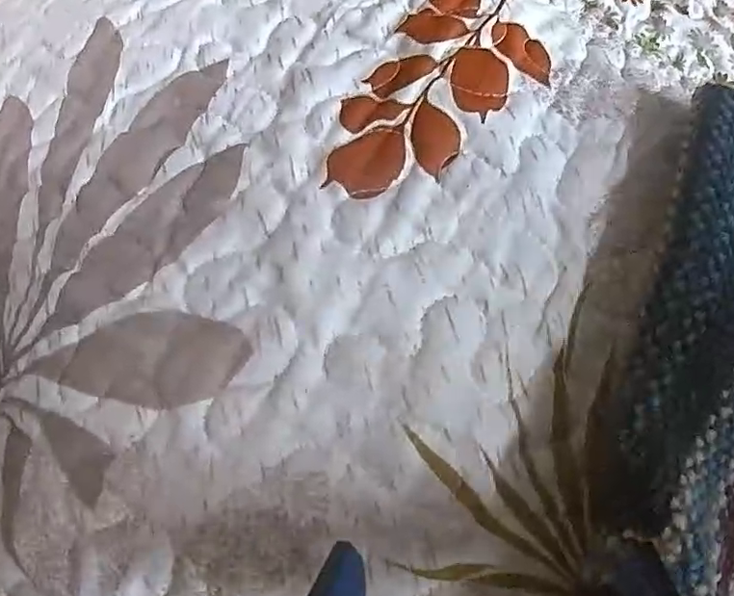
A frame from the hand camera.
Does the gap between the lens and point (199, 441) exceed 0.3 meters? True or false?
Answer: false
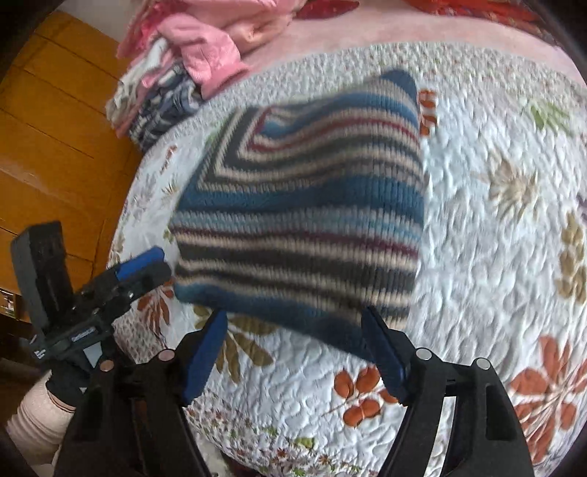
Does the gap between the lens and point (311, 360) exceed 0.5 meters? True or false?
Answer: false
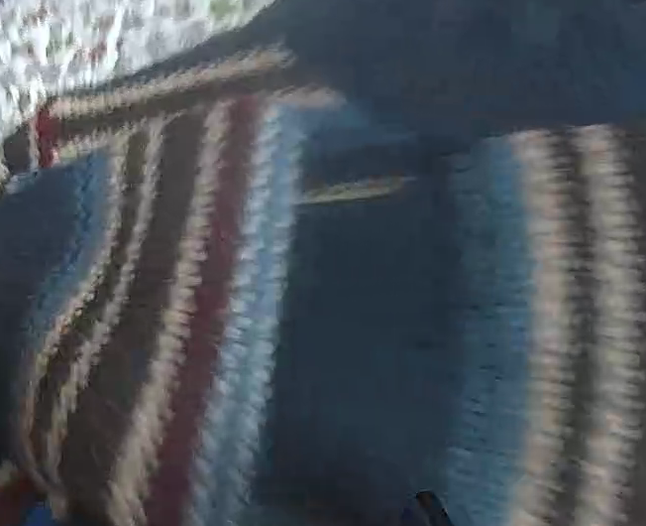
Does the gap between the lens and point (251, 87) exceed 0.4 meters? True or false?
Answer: false
